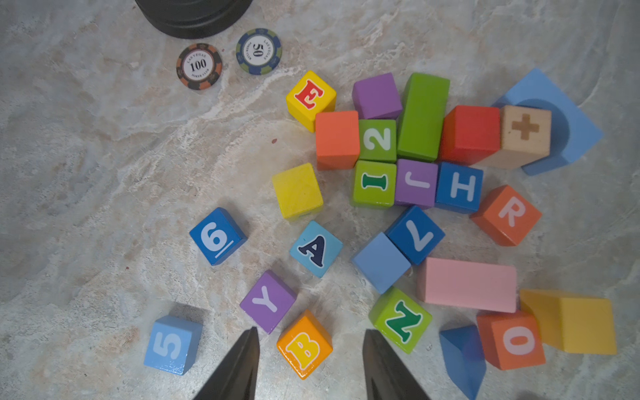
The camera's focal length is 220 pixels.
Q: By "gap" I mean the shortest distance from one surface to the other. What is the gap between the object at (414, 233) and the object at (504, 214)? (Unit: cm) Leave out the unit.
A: 2.4
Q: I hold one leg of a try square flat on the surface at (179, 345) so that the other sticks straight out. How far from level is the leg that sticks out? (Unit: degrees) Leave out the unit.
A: 90
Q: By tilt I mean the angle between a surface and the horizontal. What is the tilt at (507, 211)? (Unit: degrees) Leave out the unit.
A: 1
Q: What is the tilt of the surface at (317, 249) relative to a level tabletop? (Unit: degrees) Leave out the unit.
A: 0
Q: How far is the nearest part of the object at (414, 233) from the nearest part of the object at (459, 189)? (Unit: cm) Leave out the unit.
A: 1.0
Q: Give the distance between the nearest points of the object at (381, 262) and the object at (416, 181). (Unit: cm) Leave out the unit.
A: 2.3
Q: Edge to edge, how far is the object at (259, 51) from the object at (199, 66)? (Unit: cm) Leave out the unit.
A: 1.4
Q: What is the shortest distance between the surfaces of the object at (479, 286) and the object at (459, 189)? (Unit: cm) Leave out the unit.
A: 3.2
